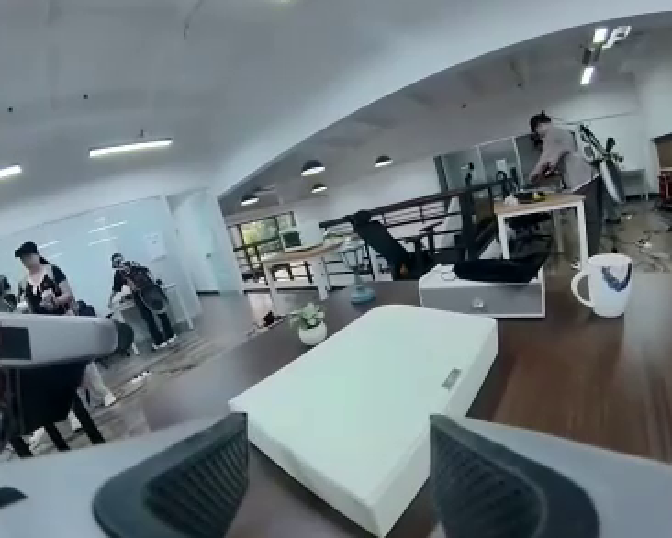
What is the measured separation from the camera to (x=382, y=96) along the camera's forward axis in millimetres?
2645

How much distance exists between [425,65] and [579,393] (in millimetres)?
2972

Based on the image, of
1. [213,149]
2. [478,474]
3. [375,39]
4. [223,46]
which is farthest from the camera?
[213,149]

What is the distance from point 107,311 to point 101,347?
5.088m

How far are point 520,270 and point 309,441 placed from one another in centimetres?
44.0

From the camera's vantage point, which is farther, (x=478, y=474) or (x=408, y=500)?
(x=408, y=500)

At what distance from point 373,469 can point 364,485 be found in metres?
0.016

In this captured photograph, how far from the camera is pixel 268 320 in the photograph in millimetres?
2754

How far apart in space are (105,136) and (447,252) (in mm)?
5383

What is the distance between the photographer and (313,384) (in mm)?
333

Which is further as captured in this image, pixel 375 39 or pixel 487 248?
pixel 487 248

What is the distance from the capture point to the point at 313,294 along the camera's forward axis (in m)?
3.974

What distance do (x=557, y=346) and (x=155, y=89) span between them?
5089 mm

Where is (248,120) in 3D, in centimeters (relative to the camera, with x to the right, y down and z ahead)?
(-138.7, -239.5, 405.6)

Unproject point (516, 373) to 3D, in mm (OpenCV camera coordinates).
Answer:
(244, 139, 319)

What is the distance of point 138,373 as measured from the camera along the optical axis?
265.8 cm

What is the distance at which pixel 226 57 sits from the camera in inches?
126.97

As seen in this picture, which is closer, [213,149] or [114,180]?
[114,180]

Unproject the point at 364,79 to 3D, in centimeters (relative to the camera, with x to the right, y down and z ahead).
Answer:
(31.1, -207.0, 270.8)

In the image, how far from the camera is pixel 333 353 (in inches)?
15.76

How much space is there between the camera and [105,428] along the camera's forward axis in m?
1.661

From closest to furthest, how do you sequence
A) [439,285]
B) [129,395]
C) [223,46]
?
[439,285]
[129,395]
[223,46]

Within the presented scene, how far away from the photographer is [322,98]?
311.7 centimetres
